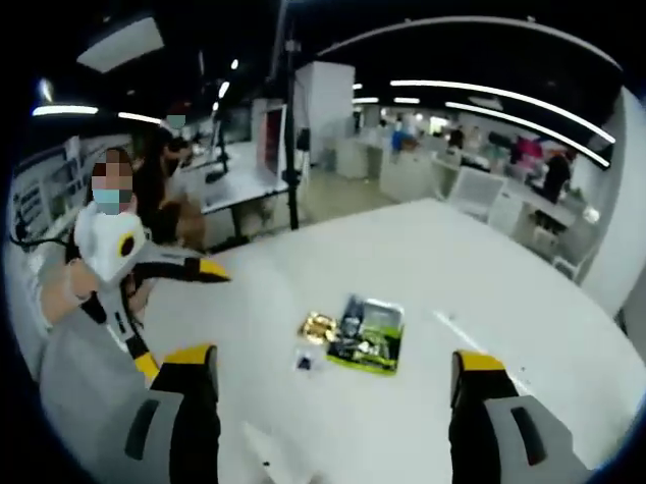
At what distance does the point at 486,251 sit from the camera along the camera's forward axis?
0.568 m

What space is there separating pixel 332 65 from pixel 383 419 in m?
4.760

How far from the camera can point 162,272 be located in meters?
0.217

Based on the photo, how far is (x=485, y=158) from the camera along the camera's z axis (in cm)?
255.6

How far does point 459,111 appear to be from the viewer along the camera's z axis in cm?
284.7

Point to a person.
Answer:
(70, 290)

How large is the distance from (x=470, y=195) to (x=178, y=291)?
1848mm

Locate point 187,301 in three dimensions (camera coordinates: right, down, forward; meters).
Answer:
(-0.309, 0.129, 0.411)

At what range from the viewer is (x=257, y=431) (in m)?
0.200

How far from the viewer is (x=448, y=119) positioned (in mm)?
3042

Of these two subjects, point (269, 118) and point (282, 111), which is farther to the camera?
point (269, 118)

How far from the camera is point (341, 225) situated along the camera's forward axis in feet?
2.306

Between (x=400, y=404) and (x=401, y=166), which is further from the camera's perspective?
(x=401, y=166)

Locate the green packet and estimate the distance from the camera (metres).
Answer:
[366,334], 0.345 metres

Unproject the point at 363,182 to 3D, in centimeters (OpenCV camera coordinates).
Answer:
(68.0, -101.7, 357.9)

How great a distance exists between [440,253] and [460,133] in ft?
12.113

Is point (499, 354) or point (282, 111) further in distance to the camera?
point (282, 111)

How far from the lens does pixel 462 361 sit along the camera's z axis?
0.077 metres

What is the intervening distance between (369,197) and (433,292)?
2.688 m
